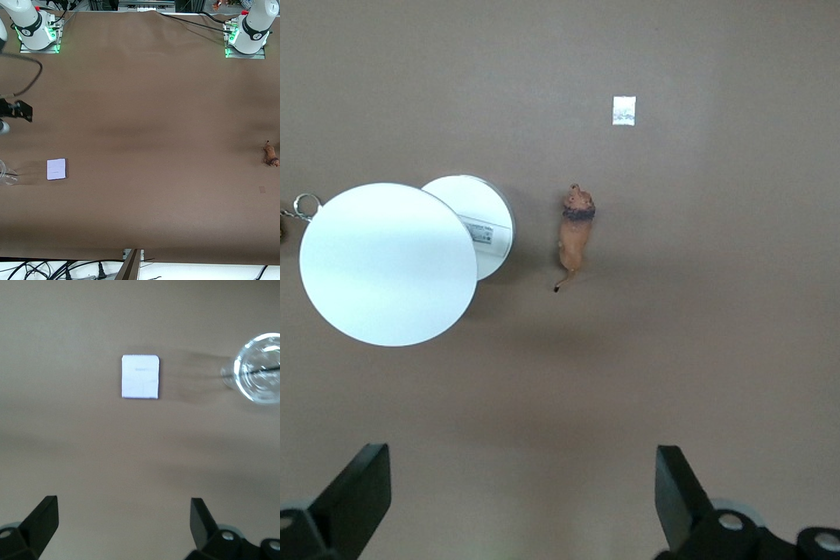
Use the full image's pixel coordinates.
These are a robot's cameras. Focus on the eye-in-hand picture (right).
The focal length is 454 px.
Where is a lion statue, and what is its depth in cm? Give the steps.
Pixel: (576, 237)
Edge pixels: (559, 237), (588, 241)
Size in the image = √((588 - 559)² + (241 - 237)²) = 29 px
Actual size ≈ 3.1 cm
Distance from the camera = focal length × actual size / size in the image = 454 × 3.1 / 29 = 48.5 cm
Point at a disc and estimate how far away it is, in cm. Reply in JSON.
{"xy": [388, 263], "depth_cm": 30.8}
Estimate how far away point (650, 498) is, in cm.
61.9
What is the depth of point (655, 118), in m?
0.493
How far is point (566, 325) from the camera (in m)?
0.553
